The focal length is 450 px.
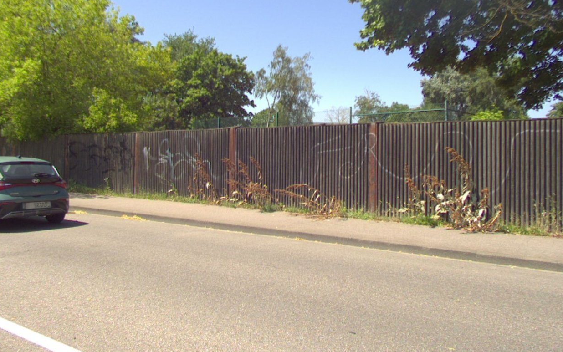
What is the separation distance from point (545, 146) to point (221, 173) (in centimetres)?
757

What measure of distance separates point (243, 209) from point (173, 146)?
141 inches

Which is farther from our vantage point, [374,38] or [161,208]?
[374,38]

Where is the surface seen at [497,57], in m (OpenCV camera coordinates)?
(7.55, -4.06, 16.22)

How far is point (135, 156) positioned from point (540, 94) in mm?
16701

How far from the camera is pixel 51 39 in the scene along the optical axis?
1762cm

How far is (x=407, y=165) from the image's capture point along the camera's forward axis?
987 centimetres

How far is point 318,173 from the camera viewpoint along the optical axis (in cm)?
1099

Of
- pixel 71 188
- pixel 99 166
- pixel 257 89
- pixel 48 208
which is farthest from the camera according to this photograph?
pixel 257 89

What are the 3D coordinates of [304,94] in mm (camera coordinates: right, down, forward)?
(3926, -13556, 77550)

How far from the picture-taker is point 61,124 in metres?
17.1

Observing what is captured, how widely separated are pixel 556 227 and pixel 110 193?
12.3 m

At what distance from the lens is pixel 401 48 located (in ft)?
51.9

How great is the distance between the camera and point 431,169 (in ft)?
31.7

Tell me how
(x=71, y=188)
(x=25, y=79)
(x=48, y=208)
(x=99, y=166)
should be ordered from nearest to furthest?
(x=48, y=208) → (x=71, y=188) → (x=25, y=79) → (x=99, y=166)

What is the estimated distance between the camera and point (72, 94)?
15785 mm

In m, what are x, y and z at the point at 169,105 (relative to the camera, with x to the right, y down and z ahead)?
(-13.89, -8.40, 54.82)

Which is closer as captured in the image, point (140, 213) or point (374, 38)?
point (140, 213)

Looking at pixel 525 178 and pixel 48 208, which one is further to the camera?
pixel 525 178

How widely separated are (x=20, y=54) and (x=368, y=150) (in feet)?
40.4

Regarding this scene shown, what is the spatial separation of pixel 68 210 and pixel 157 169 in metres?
5.68

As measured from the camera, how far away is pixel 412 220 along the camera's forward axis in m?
9.41

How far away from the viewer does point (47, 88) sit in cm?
1570
